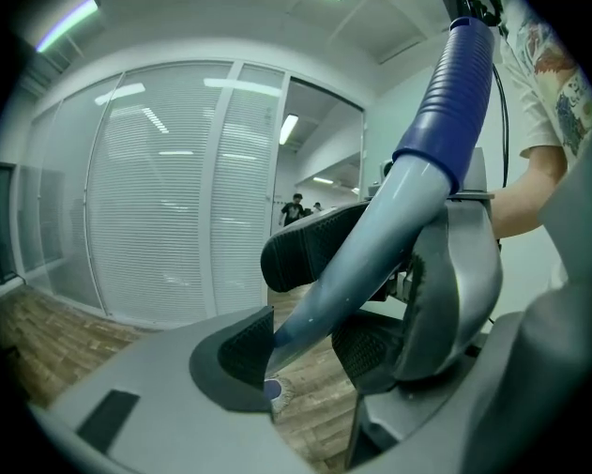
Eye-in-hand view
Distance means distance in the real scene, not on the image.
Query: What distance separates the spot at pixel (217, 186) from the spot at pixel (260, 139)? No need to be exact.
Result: Approx. 47 cm.
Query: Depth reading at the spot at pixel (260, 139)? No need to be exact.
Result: Approx. 92 cm.
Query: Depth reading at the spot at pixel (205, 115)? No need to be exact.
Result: Approx. 75 cm.
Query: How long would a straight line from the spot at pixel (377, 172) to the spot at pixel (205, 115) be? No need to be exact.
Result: Approx. 147 cm.
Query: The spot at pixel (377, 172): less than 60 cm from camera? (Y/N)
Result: N.
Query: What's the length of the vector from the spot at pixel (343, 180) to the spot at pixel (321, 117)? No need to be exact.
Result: Approx. 295 cm.
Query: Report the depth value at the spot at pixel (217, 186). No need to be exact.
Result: Approx. 89 cm.
